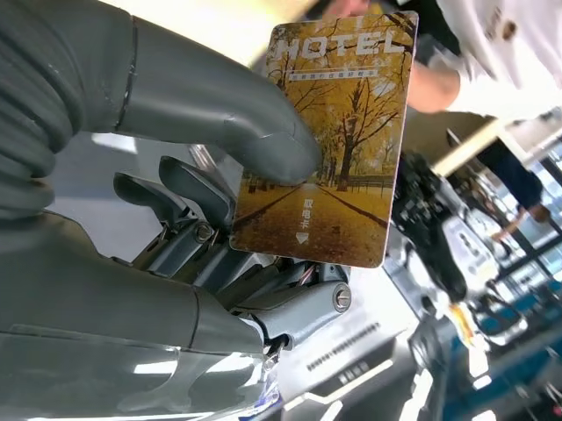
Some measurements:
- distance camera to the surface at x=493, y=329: 1.80 meters
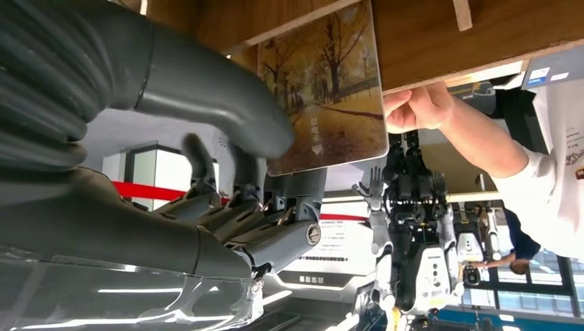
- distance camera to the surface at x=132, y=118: 2.52 meters
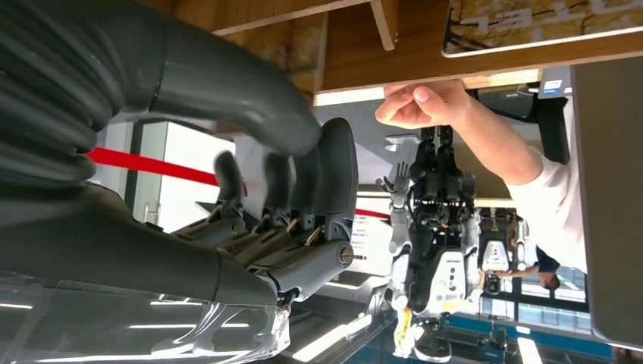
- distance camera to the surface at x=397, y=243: 1.84 meters
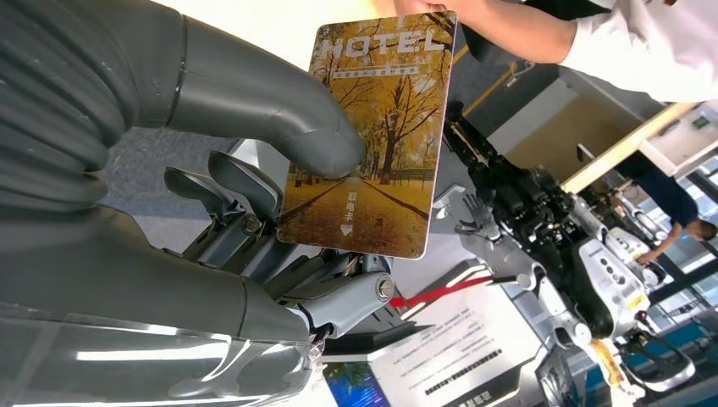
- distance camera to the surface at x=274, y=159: 1.53 meters
